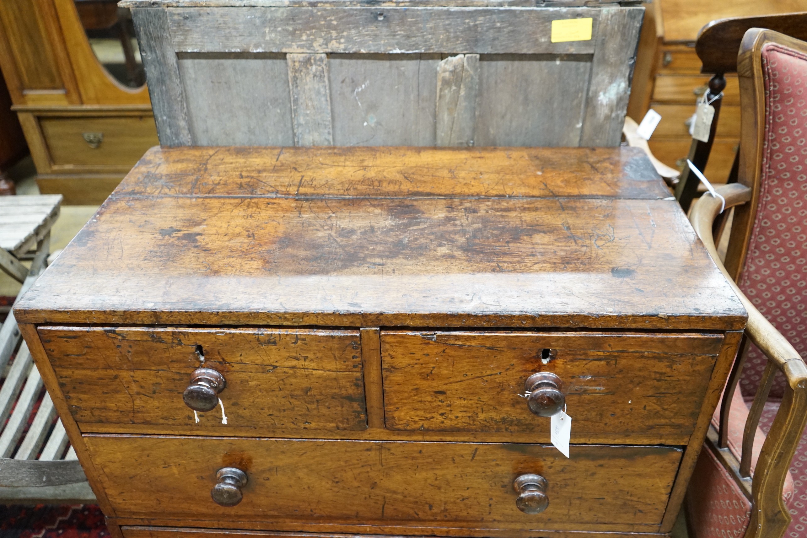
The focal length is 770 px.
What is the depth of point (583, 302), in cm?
98.2
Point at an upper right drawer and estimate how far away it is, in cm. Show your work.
Pixel: (579, 364)
Opposite edges: (383, 379), (708, 384)
Size in the image = √((708 - 383)² + (384 - 379)²) = 325 px
Physical size ≈ 43.1 cm
Depth = focal length · physical size / size in the image = 770 · 43.1 / 325 = 102.1 cm
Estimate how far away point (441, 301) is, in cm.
98.6
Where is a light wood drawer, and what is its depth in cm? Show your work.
Pixel: (386, 483)
Opposite edges: (100, 475), (669, 487)
Size in the image = √((669 - 100)² + (487 - 475)²) = 569 px
Physical size ≈ 84.6 cm
Depth = focal length · physical size / size in the image = 770 · 84.6 / 569 = 114.5 cm
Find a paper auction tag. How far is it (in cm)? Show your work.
Pixel: (561, 432)
Opposite edges: (559, 412), (563, 455)
Size in the image = √((563 - 559)² + (455 - 412)²) = 43 px
Physical size ≈ 5.9 cm
Depth = focal length · physical size / size in the image = 770 · 5.9 / 43 = 105.7 cm
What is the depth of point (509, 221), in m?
1.148
